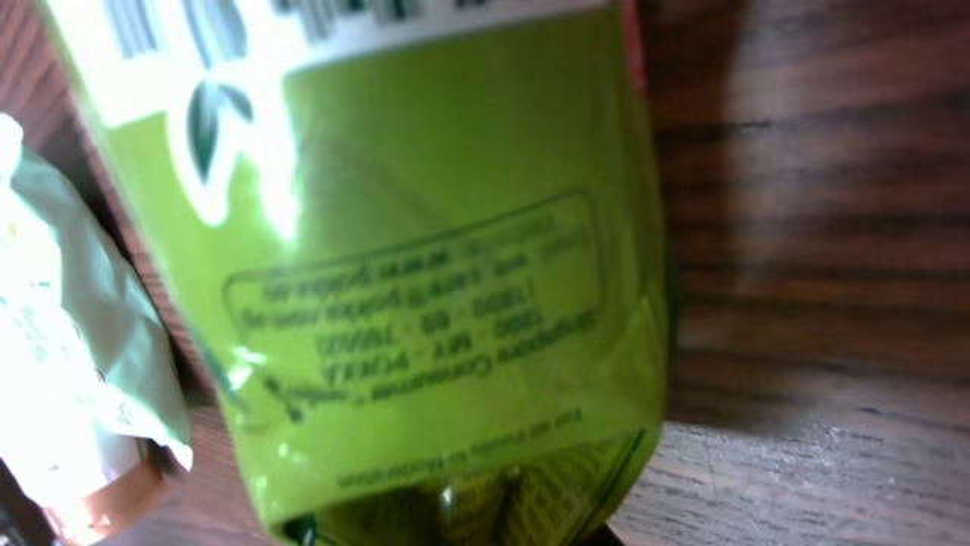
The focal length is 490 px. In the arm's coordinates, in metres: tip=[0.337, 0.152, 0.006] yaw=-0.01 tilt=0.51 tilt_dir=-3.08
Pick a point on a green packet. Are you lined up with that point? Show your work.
Green packet: pixel (379, 158)
Going straight down, the gripper lands at: (518, 397)
Error right in the image ≈ 0.000 m
Error up in the image ≈ 0.061 m
Image right, in the arm's axes = (cos(yaw), sin(yaw)) = (cos(-0.01), sin(-0.01)) = (1.000, -0.010)
Image up, in the arm's axes = (-sin(yaw), cos(yaw)) = (0.010, 1.000)
Move = error right * image right + error up * image up = 0.000 * (1.000, -0.010) + 0.061 * (0.010, 1.000) = (0.001, 0.061) m
Goal = tip + move = (0.337, 0.152) + (0.001, 0.061) = (0.338, 0.213) m
Length of the move = sqrt(0.001^2 + 0.061^2) = 0.061 m
Lined up (within 0.02 m)? 0.061 >= 0.02, so no
